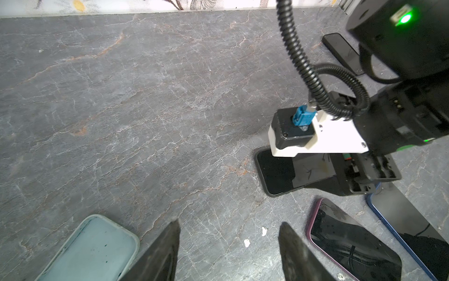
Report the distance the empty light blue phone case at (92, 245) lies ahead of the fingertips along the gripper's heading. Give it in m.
About 0.055 metres.

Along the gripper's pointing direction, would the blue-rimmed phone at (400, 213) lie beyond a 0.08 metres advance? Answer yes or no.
Yes.

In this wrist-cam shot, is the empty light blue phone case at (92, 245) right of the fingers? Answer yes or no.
No.

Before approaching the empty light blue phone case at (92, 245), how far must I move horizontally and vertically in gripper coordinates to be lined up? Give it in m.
Left 0.163 metres, down 0.104 metres.

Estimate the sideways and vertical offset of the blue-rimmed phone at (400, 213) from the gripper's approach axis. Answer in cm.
Right 30.2 centimetres, down 14.6 centimetres.

